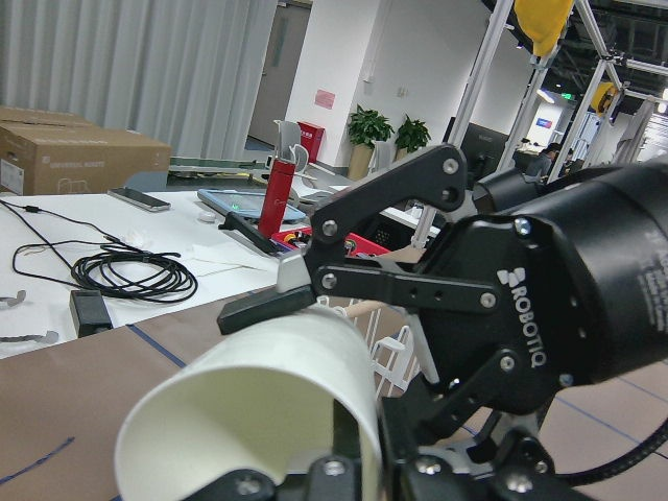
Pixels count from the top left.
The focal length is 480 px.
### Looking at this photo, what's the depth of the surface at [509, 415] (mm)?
Roughly 200 mm from the viewpoint.

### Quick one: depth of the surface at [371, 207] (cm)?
17.1 cm.

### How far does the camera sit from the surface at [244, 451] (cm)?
Roughly 19.2 cm.

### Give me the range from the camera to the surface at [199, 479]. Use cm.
Approximately 17.1 cm.

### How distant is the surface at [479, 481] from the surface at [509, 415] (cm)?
Approximately 9.0 cm.

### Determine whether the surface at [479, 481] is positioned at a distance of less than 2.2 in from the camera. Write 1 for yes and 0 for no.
0

